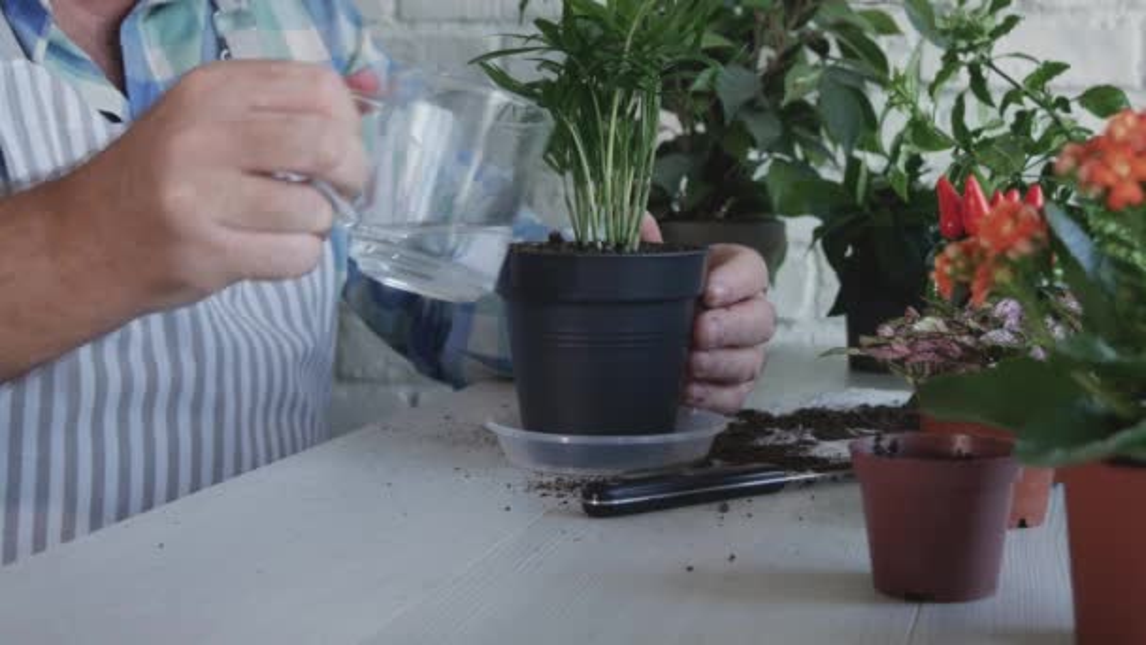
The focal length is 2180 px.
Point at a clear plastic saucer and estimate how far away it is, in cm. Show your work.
Location: (609, 447)
Opposite edges: (504, 451), (722, 430)
Apparent span = sqrt((722 - 504)^2 + (451 - 430)^2) = 219 px
Real span ≈ 12.9 cm
Depth = focal length * real span / apparent span = 2180 * 12.9 / 219 = 128.4 cm
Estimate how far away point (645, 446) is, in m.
1.272
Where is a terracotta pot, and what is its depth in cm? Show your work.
Location: (935, 513)
Opposite edges: (924, 434), (949, 600)
Apparent span = sqrt((949 - 924)^2 + (600 - 434)^2) = 168 px
Real span ≈ 7.8 cm
Depth = focal length * real span / apparent span = 2180 * 7.8 / 168 = 101.2 cm
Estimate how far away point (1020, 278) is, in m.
0.927
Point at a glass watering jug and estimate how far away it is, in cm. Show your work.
Location: (442, 183)
Opposite edges: (406, 289), (475, 82)
Apparent span = sqrt((475 - 406)^2 + (289 - 82)^2) = 218 px
Real span ≈ 12.3 cm
Depth = focal length * real span / apparent span = 2180 * 12.3 / 218 = 123.0 cm
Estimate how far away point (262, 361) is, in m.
1.599
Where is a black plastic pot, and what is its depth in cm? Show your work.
Location: (600, 336)
Opposite edges: (519, 402), (705, 251)
Apparent span = sqrt((705 - 519)^2 + (402 - 251)^2) = 240 px
Real span ≈ 14.1 cm
Depth = focal length * real span / apparent span = 2180 * 14.1 / 240 = 128.1 cm
